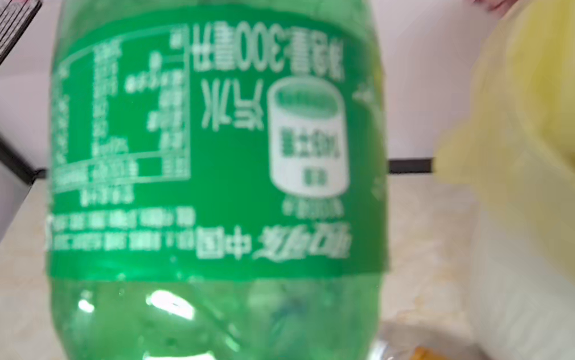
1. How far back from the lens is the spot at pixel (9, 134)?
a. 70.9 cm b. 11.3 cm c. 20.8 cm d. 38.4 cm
a.
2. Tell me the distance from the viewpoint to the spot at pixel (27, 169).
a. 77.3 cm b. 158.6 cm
a.
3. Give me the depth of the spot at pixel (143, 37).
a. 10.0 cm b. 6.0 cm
b.
